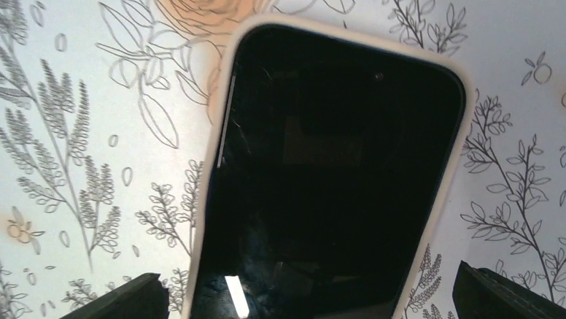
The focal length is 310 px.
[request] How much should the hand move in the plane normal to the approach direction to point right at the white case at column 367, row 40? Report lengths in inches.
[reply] right: 0.6, then up: 2.7
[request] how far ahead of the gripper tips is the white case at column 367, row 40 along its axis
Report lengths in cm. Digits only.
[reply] 3.7
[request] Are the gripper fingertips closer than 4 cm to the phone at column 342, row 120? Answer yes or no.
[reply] no
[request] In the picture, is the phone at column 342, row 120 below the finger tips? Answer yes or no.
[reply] no
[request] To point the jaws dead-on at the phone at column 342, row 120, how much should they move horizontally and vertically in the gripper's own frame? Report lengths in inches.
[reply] right: 0.3, then up: 1.8
